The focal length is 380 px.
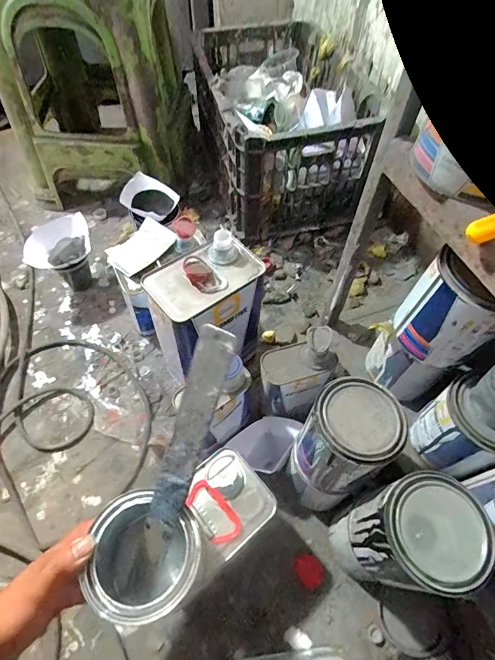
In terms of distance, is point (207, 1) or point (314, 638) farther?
point (207, 1)

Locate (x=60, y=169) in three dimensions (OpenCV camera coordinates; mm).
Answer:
(-461, -395, 929)

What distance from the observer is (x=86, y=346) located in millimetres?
789

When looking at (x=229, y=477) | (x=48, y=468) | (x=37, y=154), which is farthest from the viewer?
(x=37, y=154)

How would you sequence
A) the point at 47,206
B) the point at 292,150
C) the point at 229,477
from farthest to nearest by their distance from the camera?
the point at 47,206 > the point at 292,150 > the point at 229,477

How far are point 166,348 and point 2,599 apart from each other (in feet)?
1.625

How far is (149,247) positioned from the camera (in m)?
0.715

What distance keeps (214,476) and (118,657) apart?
0.303 meters

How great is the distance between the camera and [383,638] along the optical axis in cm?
52.7

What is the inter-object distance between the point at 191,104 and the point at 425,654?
4.475ft

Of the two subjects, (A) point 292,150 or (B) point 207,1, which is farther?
(B) point 207,1

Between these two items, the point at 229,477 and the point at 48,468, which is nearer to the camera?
the point at 229,477

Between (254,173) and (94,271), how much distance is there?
0.437 meters

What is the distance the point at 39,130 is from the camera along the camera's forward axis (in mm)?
887

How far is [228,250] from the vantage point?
58.2cm

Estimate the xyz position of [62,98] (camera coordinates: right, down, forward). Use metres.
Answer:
(-0.548, -0.686, 1.119)

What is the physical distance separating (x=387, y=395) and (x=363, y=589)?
1.053 feet

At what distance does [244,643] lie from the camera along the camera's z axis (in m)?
0.527

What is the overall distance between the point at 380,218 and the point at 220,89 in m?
0.495

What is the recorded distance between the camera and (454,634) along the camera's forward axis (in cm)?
51.4

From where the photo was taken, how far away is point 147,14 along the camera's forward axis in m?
0.746

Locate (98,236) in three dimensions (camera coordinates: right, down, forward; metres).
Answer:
(-0.383, -0.241, 0.969)

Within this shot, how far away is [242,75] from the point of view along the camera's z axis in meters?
1.051
